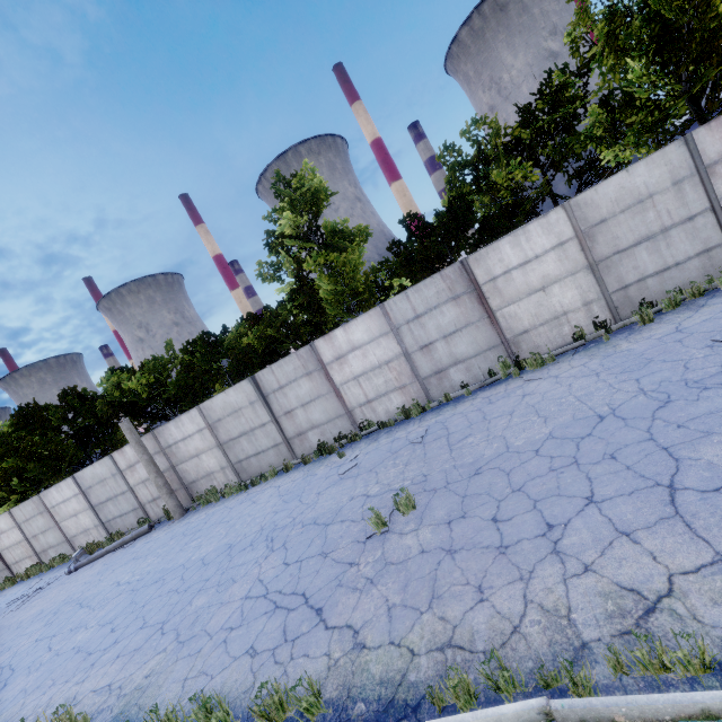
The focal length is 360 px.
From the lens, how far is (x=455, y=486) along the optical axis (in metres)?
6.57

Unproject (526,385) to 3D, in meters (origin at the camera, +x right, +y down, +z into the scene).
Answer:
(4.32, 0.63, 9.44)

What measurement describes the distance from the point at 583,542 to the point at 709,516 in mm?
1191

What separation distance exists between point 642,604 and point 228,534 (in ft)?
32.3

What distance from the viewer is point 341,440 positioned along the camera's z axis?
13.0 m

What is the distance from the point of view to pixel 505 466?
6352 mm

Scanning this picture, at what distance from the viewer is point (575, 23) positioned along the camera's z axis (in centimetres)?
1090

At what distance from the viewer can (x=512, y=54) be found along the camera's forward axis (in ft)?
213

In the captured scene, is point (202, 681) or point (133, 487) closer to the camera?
point (202, 681)

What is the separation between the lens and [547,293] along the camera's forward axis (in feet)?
34.1

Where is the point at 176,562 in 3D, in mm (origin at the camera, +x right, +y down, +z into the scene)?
(-5229, 5709, 10234)

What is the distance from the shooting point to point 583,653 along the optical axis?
307cm

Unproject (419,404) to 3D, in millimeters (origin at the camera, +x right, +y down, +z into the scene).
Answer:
(1876, 1402, 11656)

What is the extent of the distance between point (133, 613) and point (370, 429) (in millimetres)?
7816

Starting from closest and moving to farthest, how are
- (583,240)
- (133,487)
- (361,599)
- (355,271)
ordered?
(361,599), (583,240), (355,271), (133,487)

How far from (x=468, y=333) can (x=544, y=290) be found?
2411mm

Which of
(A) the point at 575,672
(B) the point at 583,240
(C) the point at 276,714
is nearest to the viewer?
(A) the point at 575,672

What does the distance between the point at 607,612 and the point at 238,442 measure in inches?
530

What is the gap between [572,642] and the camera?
3.20 meters

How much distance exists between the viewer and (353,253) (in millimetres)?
14117

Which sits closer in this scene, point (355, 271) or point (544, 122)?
point (355, 271)

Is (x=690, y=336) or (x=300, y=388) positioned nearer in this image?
(x=690, y=336)

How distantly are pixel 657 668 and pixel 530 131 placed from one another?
1948 cm
